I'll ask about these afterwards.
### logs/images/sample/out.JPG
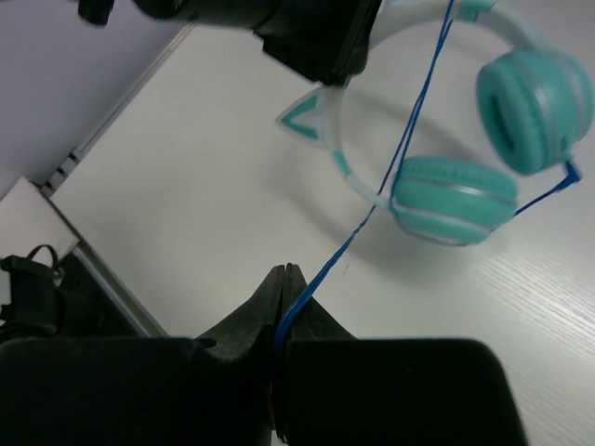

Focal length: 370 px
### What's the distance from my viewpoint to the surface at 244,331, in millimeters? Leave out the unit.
81

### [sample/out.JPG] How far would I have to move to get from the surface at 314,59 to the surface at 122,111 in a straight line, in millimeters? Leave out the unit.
447

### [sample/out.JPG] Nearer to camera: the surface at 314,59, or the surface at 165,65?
surface at 314,59

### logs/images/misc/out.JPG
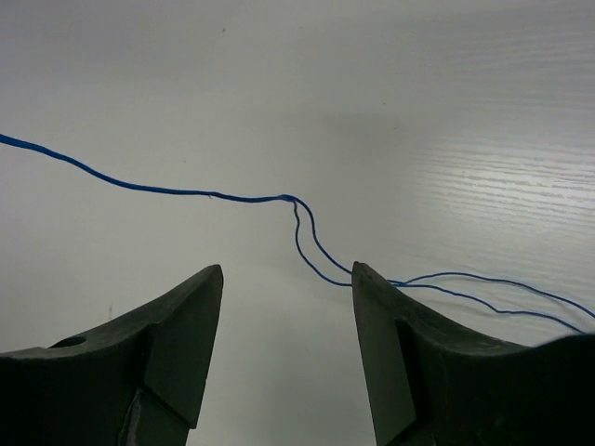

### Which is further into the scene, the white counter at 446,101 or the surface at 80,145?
surface at 80,145

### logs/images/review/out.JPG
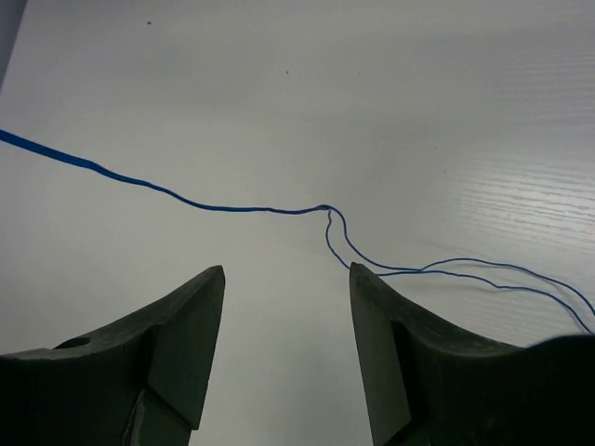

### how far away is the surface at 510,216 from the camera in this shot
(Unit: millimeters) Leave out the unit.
227

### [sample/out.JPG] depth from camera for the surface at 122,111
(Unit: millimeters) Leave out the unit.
566

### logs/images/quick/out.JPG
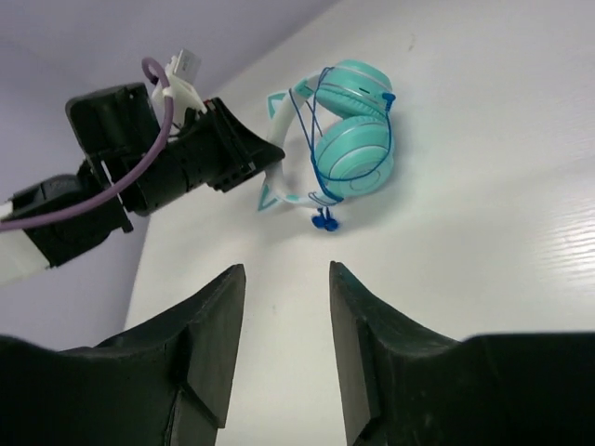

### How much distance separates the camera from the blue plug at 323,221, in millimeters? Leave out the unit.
452

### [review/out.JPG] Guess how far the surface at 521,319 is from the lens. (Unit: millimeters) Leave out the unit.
216

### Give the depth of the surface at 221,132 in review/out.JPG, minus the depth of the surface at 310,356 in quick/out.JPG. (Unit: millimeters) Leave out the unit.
-75

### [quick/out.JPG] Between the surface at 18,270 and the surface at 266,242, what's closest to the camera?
surface at 18,270

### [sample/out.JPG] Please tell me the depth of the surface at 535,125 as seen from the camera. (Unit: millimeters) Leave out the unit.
248

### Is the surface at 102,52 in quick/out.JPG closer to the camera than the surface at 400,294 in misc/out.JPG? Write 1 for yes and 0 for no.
0

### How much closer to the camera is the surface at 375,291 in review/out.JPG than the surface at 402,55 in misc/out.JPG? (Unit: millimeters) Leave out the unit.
122

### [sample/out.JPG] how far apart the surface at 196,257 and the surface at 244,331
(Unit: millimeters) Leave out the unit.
380

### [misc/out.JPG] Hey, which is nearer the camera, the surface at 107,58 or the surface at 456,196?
surface at 456,196

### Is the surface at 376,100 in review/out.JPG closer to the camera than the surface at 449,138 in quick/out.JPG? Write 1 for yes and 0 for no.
1

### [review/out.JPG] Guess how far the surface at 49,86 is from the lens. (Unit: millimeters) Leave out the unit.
480

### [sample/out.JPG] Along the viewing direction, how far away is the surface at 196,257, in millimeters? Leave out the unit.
444

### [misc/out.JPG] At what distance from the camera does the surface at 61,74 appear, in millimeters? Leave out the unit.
353

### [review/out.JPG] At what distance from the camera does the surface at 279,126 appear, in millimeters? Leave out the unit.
313

